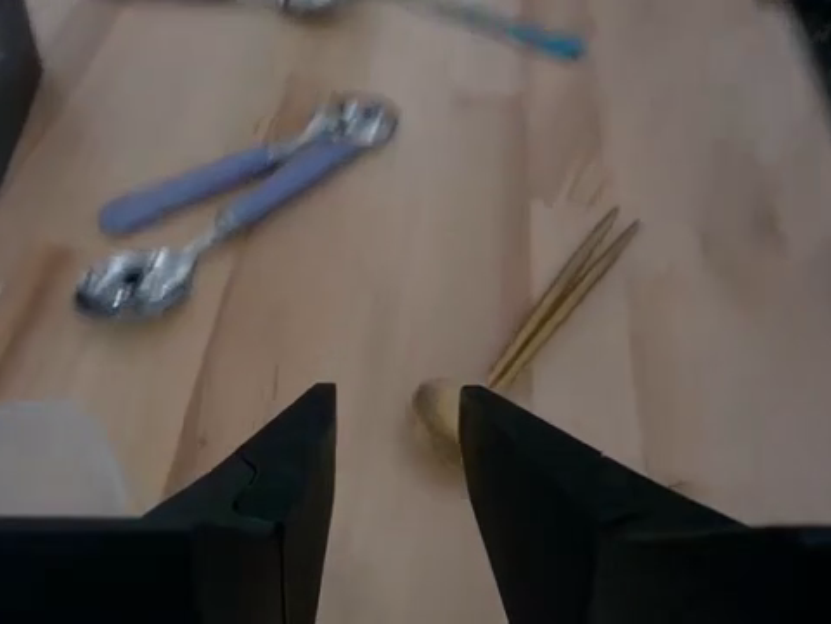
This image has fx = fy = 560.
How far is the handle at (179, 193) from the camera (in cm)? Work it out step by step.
Physical size ≈ 9.1 cm
Edges: (99, 225), (276, 155)
Size in the image = √((276 - 99)² + (225 - 155)²) = 190 px
Distance from the camera = focal length × physical size / size in the image = 560 × 9.1 / 190 = 26.8 cm
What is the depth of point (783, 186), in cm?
31.8
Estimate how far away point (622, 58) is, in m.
0.36
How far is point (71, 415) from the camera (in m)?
0.22
